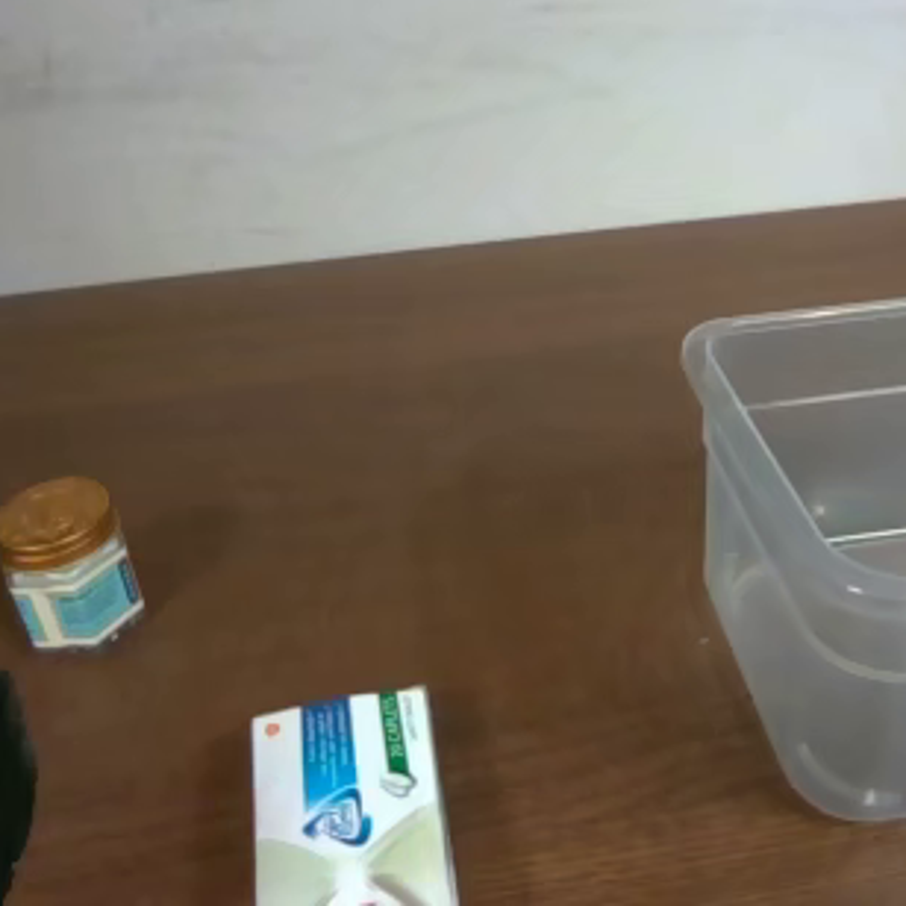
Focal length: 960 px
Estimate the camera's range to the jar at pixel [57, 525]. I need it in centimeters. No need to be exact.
Around 32 cm.

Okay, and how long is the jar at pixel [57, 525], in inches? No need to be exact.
Around 2 in.

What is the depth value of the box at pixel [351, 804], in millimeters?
Around 249 mm.

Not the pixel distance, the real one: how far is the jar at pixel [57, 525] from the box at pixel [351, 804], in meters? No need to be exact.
Around 0.15 m.

